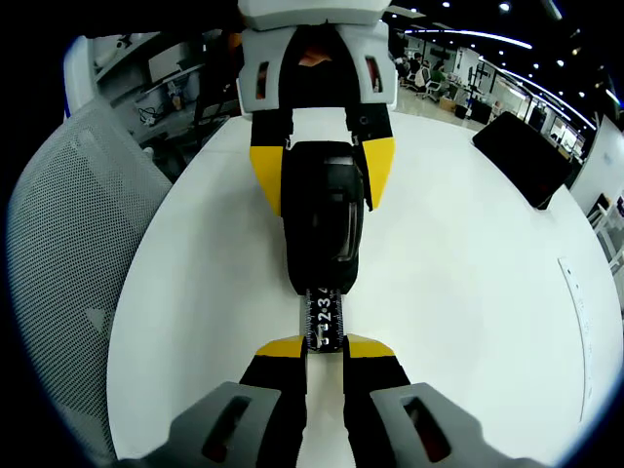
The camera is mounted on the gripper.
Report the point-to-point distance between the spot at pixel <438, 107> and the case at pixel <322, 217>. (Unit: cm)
Looks like 473.5 centimeters.
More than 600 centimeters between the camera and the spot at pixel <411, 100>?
No.
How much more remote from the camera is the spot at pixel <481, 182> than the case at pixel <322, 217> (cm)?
That's about 14.2 centimeters.
